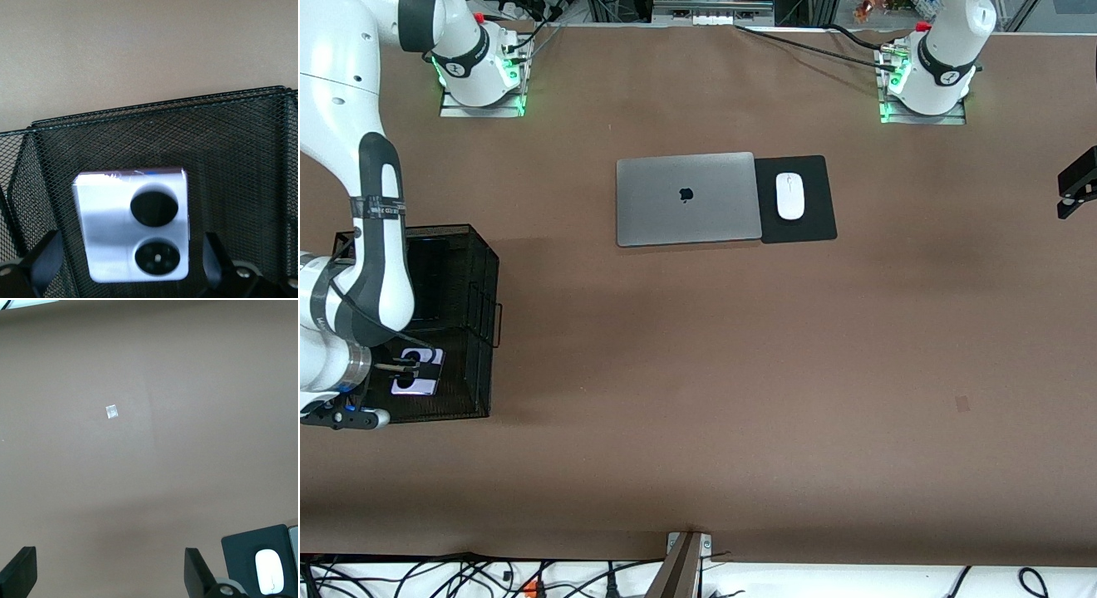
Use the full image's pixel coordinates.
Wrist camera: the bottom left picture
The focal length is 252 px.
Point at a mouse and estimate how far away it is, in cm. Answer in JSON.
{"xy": [267, 571], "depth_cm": 60.2}
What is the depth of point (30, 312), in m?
0.600
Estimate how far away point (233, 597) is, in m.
0.100
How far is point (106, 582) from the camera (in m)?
0.629
